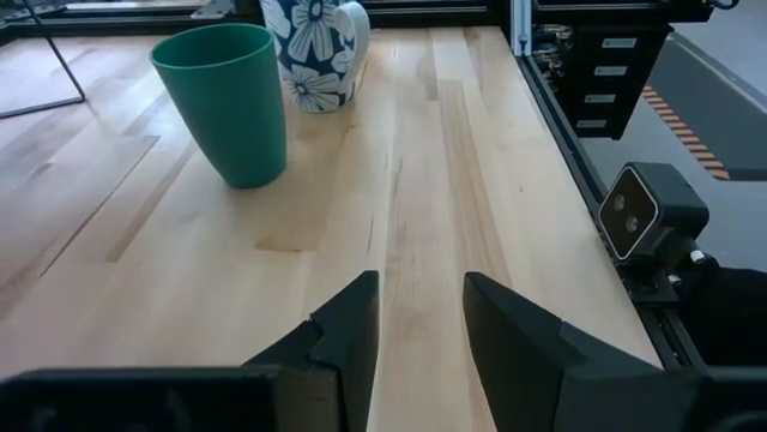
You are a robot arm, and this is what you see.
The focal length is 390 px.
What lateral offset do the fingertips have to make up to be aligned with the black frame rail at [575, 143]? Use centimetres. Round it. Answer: 15 centimetres to the right
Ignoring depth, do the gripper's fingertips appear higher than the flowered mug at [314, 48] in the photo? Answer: no
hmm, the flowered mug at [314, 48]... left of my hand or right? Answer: left
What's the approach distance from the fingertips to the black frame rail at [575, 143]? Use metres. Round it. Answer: 0.24 metres
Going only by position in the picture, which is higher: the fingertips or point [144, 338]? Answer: the fingertips
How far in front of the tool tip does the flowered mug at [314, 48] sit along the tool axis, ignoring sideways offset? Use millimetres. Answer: 270 millimetres
